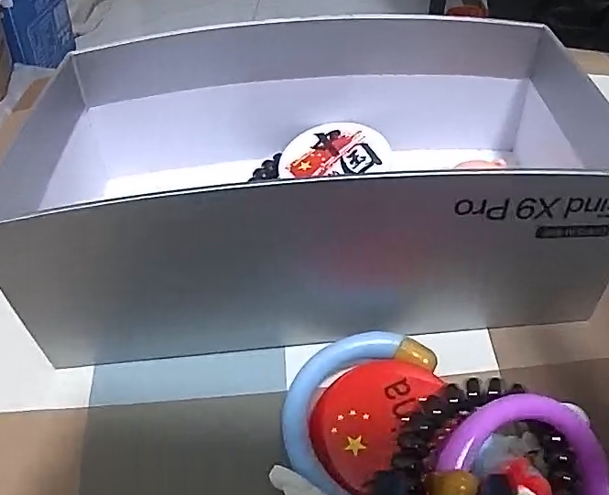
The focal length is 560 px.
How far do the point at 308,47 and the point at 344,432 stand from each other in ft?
0.441

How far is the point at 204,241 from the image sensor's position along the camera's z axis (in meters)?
0.135

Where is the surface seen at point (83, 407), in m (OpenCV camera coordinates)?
(-0.069, 0.045, 0.158)

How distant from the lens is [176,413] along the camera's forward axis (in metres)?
0.155

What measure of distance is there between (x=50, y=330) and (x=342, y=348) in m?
0.087

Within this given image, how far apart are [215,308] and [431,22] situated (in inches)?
4.90

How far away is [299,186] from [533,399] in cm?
7.1

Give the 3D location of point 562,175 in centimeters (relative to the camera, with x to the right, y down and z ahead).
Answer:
(6.0, -1.9, 12.3)

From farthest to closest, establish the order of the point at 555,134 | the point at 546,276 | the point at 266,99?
the point at 266,99 → the point at 555,134 → the point at 546,276

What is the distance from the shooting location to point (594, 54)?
300mm

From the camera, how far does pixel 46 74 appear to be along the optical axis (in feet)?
3.428

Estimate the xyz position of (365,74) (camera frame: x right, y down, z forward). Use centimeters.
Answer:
(2.0, -6.5, 20.6)

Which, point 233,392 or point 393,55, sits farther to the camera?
point 393,55

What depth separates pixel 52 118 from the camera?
0.584ft

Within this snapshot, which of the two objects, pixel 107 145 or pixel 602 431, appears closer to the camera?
pixel 602 431

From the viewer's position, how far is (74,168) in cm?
19.8

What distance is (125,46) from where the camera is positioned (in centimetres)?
19.1

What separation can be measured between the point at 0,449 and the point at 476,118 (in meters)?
0.209

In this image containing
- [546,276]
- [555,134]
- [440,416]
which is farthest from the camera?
[555,134]

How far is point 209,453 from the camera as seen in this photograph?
0.478 ft

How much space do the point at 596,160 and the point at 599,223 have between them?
3.1cm

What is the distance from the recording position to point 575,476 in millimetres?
113

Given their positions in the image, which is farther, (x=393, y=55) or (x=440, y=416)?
(x=393, y=55)
